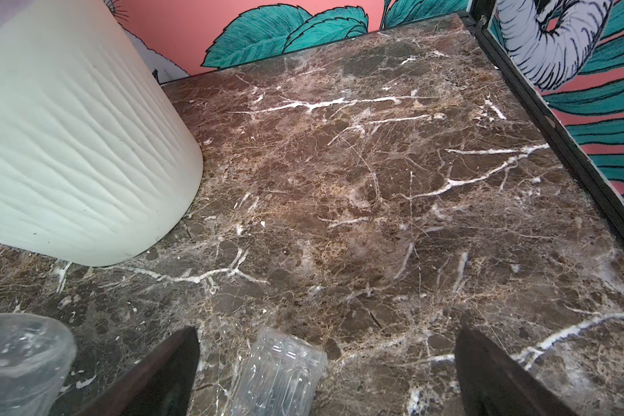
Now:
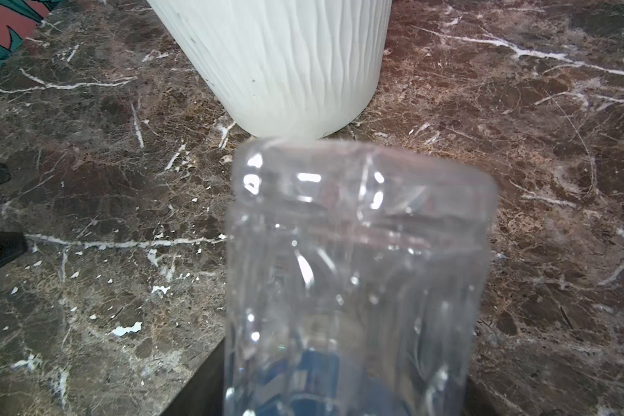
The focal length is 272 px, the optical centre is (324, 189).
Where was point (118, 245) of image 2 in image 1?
out of view
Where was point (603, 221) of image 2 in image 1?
[389, 222]
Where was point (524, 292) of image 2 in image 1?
[341, 313]
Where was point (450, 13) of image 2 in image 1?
[256, 92]
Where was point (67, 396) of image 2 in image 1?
out of view
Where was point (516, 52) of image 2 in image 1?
[309, 108]
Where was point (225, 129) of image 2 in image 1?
[63, 270]
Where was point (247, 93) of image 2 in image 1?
[39, 244]
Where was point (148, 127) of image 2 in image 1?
out of view
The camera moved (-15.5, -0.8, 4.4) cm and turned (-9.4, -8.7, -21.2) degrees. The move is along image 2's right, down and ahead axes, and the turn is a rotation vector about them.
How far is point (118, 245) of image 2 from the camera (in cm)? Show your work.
Same point in image 1: out of view, so can't triangulate
Depth ≈ 30.7 cm
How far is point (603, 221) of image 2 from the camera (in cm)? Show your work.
Same point in image 1: (389, 222)
Lens distortion: small
With the camera's turn undone = (389, 222) rotated by (9.4, 8.7, 21.2) degrees = (424, 208)
Shift in x = 424 - 603 = -179 px
Pixels from centre = 424 - 324 = 100 px
Depth = (focal length * move right - pixels from centre * move ahead) / shift = (272 * (-15.5) - 100 * 4.4) / (-179) = (-4216 - 440) / (-179) = -4656 / (-179) = 26.0 cm
